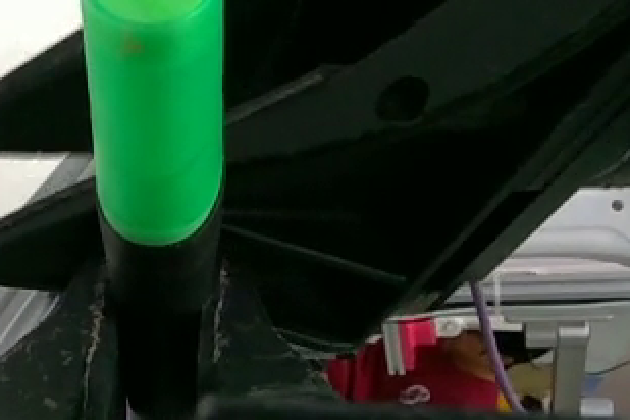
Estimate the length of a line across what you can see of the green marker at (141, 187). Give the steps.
Real size: about 1.5 cm
Edges: (98, 187), (221, 187)
Size in the image = 221 - 98 = 123 px
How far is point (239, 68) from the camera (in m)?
0.177
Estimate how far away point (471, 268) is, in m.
0.161
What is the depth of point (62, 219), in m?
0.136
